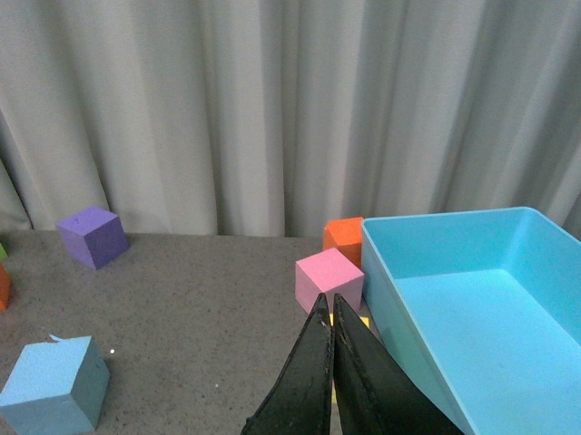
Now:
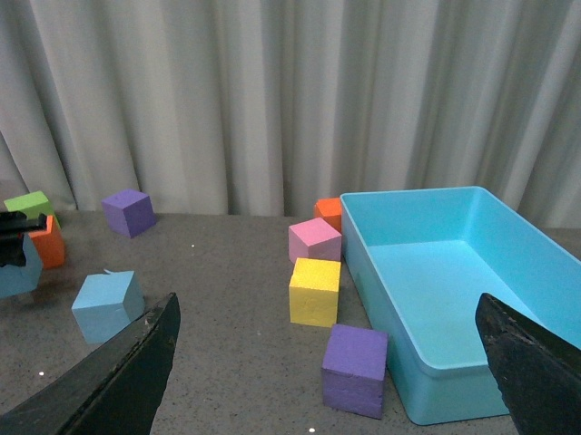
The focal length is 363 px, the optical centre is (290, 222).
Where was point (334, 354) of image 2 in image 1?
out of view
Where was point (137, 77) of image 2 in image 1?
[99, 67]
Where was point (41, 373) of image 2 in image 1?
out of view
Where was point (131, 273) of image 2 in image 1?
[87, 339]
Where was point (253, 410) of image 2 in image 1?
out of view
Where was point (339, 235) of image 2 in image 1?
[360, 273]
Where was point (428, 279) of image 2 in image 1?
[472, 327]
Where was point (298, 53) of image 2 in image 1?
[304, 37]
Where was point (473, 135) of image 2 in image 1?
[517, 141]
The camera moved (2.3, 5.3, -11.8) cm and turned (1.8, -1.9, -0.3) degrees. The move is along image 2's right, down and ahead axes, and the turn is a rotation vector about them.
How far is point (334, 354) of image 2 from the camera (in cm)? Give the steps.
In image 1: out of view, so can't triangulate
Depth by eye ≈ 34.3 cm
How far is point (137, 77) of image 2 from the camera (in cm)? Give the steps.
In image 1: (99, 67)
Lens distortion: small
Without the rotation = (99, 67) rotated by (-1.8, 1.9, 0.3) degrees = (117, 82)
Disparity in x = 117 - 137 = -20 px
Pixels from centre = 117 - 290 = -173 px
Depth = (focal length * move right - pixels from centre * move ahead) / disparity = (363 * 2.3 - (-173) * (-11.8)) / (-20) = (834.9 - 2041.4) / (-20) = -1206.5 / (-20) = 60.3 cm
